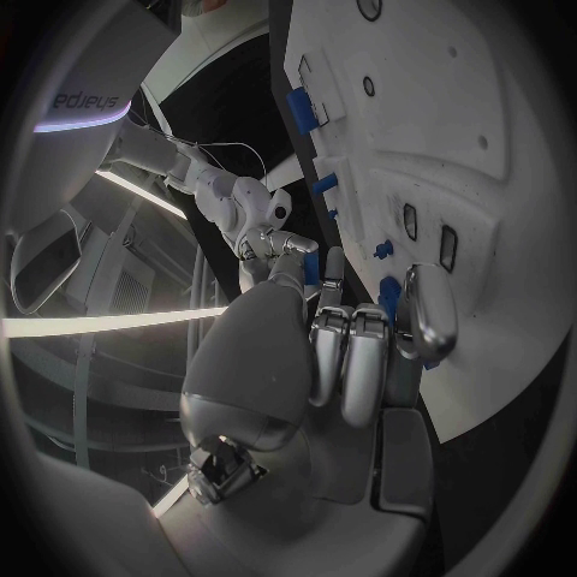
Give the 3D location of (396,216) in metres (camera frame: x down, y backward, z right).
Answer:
(-0.047, -0.115, 0.088)

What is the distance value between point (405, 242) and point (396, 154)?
5.7 centimetres

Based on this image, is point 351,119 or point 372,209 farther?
point 372,209

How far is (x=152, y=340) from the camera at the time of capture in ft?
5.949

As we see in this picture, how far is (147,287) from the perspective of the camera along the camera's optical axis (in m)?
2.020

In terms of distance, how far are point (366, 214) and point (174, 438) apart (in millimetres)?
2527

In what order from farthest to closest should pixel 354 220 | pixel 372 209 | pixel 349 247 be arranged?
pixel 349 247 > pixel 354 220 > pixel 372 209

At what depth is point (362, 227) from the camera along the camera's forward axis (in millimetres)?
220

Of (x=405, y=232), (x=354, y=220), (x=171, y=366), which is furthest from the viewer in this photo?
(x=171, y=366)

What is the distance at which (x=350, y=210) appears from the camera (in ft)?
0.684

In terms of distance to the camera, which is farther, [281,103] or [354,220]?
[281,103]

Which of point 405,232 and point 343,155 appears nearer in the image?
point 405,232

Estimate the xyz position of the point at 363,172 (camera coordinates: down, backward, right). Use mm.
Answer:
(-102, -153, 81)

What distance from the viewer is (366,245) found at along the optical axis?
0.237 metres

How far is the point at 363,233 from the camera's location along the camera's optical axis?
0.225 m

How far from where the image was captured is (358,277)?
0.357 meters

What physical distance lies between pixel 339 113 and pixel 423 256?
13.9 centimetres

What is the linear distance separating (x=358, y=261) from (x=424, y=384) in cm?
21.3

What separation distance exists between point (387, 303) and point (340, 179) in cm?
14.1

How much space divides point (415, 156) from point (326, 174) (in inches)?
7.85

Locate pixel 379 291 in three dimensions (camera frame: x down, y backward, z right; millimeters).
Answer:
(4, -241, 144)

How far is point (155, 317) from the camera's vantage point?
1344 mm

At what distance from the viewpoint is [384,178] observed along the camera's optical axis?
11.0 cm
